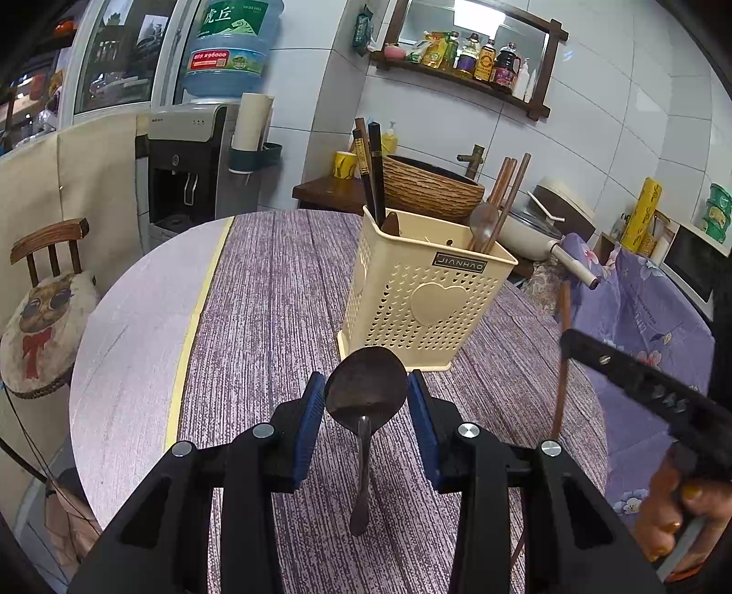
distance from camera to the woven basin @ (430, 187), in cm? 73.9 centimeters, roughly.
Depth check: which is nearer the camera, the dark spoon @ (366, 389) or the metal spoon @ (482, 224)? That's the dark spoon.
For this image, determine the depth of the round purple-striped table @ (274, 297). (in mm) Looks like 349 millimeters.
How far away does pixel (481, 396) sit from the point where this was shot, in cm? Maybe 29.7 centimeters.
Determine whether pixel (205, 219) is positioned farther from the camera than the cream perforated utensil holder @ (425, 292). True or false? true
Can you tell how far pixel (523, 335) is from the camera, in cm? About 42.3 centimeters from the camera.
